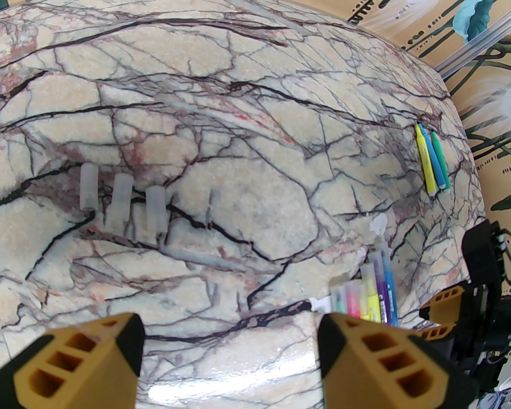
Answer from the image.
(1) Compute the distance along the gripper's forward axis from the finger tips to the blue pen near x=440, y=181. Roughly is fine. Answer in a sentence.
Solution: Along the gripper's pointing direction, the blue pen near x=440, y=181 lies ahead of the fingertips by 23cm.
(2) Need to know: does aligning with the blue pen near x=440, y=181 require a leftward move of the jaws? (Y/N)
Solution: N
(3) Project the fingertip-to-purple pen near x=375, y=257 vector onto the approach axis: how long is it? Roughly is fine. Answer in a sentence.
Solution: The forward distance from the fingertips along the gripper's axis to the purple pen near x=375, y=257 is 12cm.
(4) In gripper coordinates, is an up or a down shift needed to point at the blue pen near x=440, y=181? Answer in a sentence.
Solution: To aim directly at the blue pen near x=440, y=181, the end effector must shift, in its own frame, down.
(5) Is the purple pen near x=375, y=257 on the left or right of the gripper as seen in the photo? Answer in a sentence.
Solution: To grasp the purple pen near x=375, y=257, the jaws have to slide right.
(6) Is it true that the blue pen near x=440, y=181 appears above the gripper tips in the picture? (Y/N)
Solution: Y.
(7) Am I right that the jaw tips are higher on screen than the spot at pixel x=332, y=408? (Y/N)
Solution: Y.
